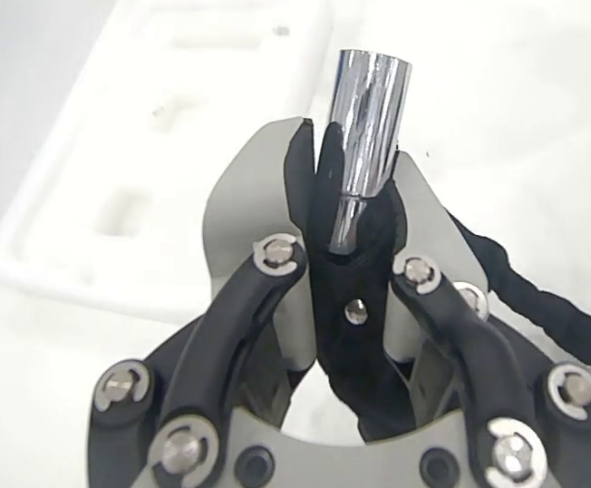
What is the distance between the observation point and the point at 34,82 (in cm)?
149.5

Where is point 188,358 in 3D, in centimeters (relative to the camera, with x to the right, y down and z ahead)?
(-1.7, 1.8, 7.7)

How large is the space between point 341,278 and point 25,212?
0.347 meters

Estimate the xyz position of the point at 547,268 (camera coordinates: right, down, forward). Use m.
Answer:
(0.156, 0.017, 0.259)

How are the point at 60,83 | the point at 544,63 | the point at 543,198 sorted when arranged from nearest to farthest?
1. the point at 543,198
2. the point at 544,63
3. the point at 60,83

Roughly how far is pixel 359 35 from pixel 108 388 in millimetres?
384

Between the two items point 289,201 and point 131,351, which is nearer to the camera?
point 289,201

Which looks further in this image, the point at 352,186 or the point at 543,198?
the point at 543,198

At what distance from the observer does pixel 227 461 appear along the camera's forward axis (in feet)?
0.221

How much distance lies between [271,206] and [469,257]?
45 millimetres

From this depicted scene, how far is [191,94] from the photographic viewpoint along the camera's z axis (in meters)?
0.369

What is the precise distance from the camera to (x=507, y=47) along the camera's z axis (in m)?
0.330

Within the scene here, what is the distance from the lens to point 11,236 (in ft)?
1.187

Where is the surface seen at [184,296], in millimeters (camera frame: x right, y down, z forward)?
(-67, 31, 284)

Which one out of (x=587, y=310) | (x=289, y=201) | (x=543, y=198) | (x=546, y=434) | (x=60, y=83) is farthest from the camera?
(x=60, y=83)

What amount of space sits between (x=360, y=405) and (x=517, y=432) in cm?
6.4

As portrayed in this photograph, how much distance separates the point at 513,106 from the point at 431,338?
295mm

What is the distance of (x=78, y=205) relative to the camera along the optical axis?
1.165 feet

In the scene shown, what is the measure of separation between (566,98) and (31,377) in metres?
0.441

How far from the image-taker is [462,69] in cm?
33.5

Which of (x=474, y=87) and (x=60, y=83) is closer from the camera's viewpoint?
(x=474, y=87)

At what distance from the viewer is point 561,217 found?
0.267 metres

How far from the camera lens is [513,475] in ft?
0.197
